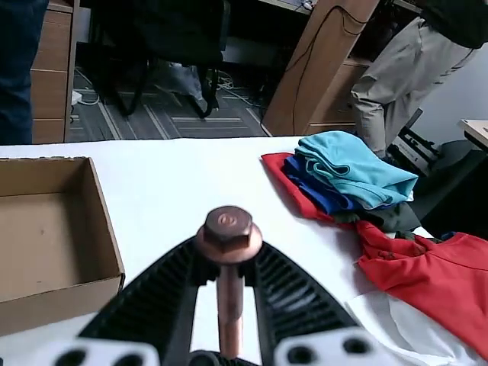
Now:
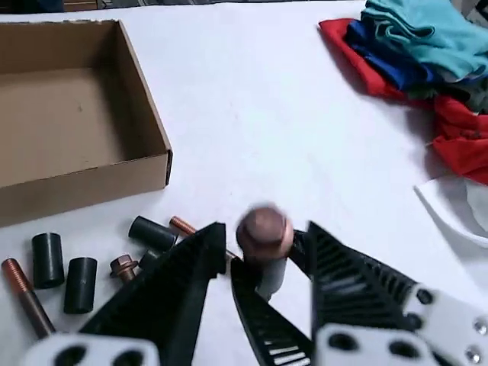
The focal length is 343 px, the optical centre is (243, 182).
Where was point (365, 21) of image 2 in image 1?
[298, 157]
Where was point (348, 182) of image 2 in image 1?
hidden
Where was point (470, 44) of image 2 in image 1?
[380, 178]
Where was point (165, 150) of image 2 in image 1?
[119, 273]
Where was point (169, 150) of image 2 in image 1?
[122, 273]
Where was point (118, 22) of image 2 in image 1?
[88, 159]
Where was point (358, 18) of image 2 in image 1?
[293, 153]
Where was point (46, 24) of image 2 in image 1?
[23, 160]
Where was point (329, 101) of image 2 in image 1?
[269, 222]
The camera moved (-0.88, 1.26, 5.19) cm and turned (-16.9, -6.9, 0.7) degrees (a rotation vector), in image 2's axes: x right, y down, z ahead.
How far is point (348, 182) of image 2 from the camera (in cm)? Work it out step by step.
Match in image 1: hidden, so can't triangulate
Depth by eye ≈ 35.5 cm
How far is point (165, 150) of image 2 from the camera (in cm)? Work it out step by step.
Match in image 1: (119, 273)
Lens distortion: small
With the camera's turn undone = (119, 273) rotated by (16.9, 6.9, -0.7) degrees = (168, 170)
Disparity in y = 170 - 150 = 20 px
Pixels from centre = 170 - 182 = -12 px
Depth = (focal length × move down - pixels from centre × move ahead) / disparity = (343 × 1.26 - (-12) × 5.19) / 20 = (432.18 - (-62.28)) / 20 = 494.46 / 20 = 24.7 cm
